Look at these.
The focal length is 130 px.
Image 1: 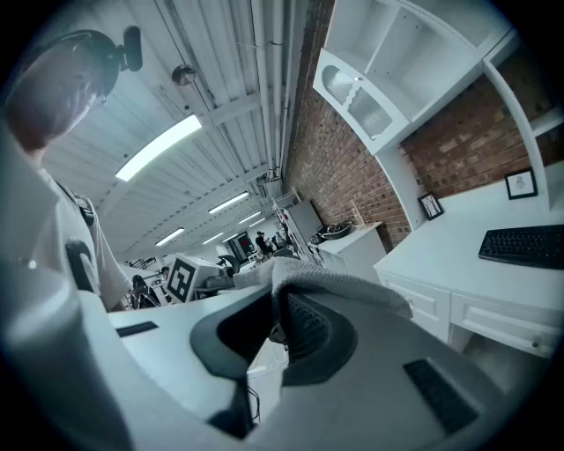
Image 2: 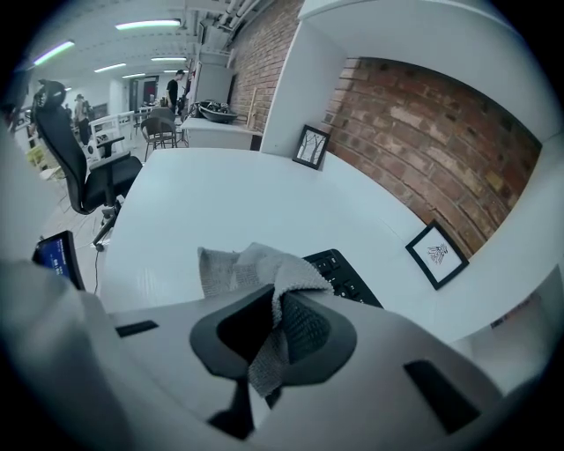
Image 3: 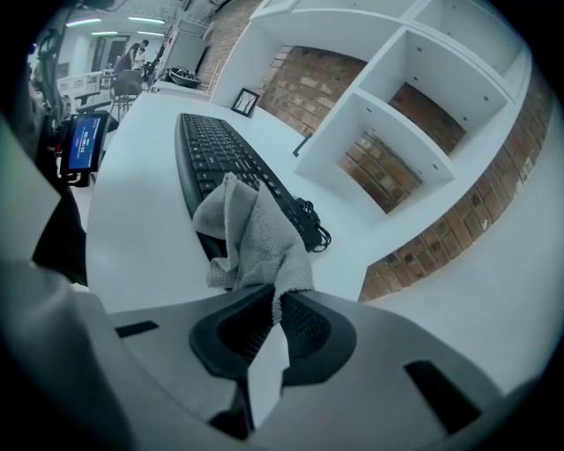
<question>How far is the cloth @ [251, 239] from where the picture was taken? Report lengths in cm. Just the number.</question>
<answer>12</answer>
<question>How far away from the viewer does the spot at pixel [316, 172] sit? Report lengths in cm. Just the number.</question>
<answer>42</answer>
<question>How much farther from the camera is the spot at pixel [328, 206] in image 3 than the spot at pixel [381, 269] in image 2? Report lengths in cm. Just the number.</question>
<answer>12</answer>
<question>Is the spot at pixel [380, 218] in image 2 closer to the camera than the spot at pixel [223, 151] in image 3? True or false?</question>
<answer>False</answer>
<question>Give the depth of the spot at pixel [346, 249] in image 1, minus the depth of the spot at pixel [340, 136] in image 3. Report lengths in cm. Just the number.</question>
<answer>89</answer>
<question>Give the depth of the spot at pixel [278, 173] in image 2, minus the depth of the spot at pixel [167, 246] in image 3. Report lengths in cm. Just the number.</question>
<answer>27</answer>
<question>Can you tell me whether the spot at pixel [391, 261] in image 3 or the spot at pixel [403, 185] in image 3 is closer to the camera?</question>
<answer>spot at pixel [403, 185] in image 3</answer>
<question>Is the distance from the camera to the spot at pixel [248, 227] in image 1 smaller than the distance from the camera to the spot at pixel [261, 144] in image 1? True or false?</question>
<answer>False</answer>
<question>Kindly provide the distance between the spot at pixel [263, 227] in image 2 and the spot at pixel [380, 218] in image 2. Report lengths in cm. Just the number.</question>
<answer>38</answer>
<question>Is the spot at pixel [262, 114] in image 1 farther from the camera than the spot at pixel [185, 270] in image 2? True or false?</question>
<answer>True</answer>
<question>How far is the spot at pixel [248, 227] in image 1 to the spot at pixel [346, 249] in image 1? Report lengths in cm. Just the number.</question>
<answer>291</answer>
